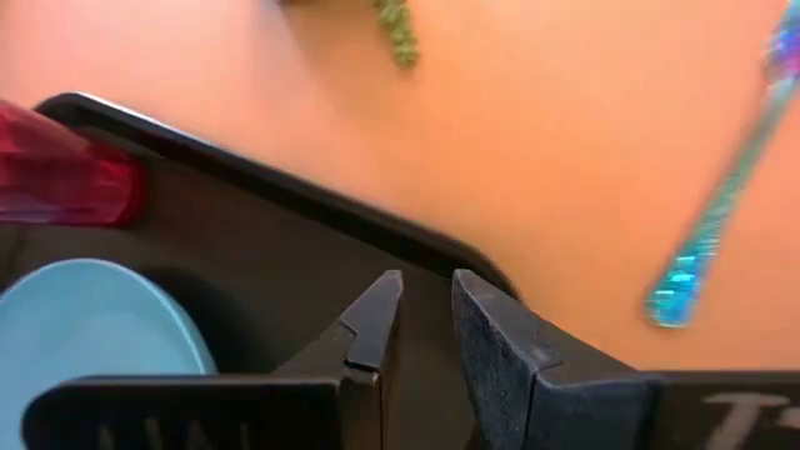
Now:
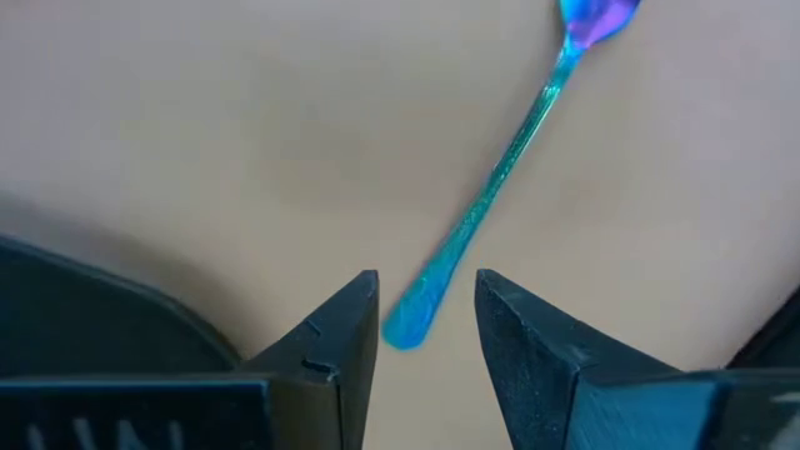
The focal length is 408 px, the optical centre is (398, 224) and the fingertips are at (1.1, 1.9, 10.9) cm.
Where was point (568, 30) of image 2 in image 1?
[772, 72]
